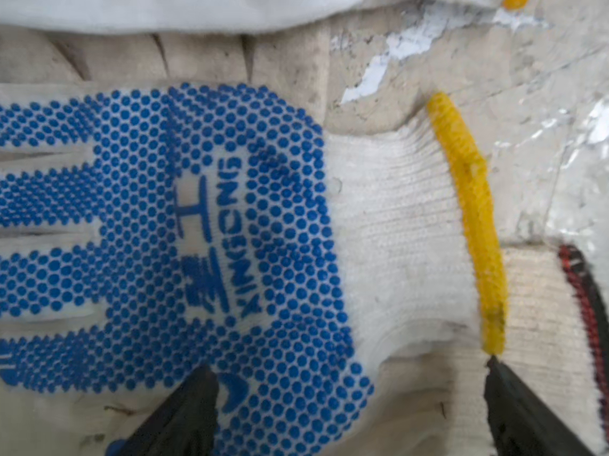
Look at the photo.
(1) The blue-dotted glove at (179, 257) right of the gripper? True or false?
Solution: false
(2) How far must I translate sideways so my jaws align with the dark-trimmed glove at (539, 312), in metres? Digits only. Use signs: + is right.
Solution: 0.059
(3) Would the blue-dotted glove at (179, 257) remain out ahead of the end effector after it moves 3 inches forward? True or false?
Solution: false
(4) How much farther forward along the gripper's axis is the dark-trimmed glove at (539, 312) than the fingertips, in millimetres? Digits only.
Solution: 23
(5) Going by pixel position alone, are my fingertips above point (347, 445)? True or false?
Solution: true
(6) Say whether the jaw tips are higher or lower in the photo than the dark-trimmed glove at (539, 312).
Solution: lower
